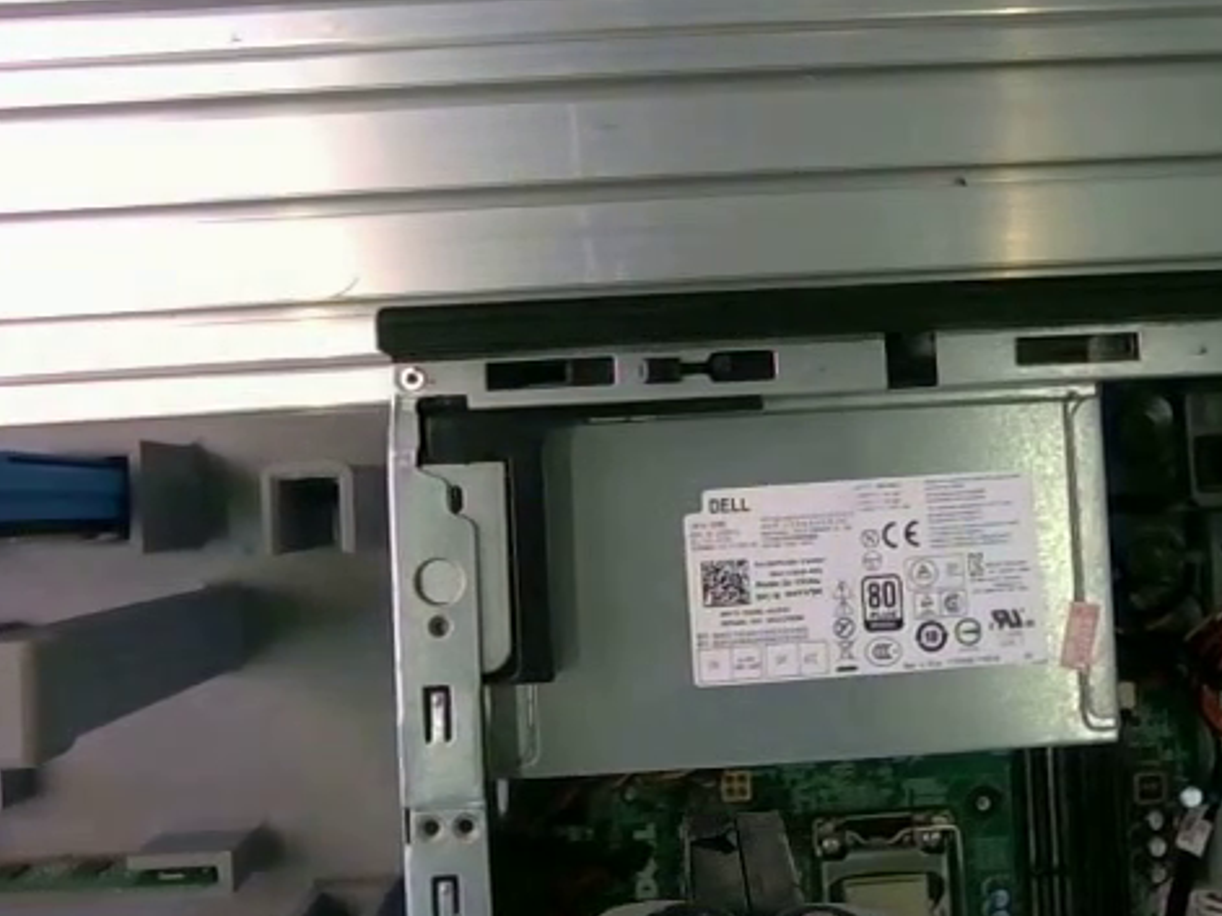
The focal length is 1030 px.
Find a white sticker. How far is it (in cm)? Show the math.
Position in the image: (857, 577)
Opposite edges: (687, 590), (1039, 565)
Size in the image = √((1039 − 687)² + (590 − 565)²) = 353 px
Actual size ≈ 7.7 cm
Distance from the camera = focal length × actual size ÷ size in the image = 1030 × 7.7 ÷ 353 = 22.5 cm
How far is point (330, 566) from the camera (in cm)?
37.3
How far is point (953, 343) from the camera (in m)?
0.216
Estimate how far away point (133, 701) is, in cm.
28.8
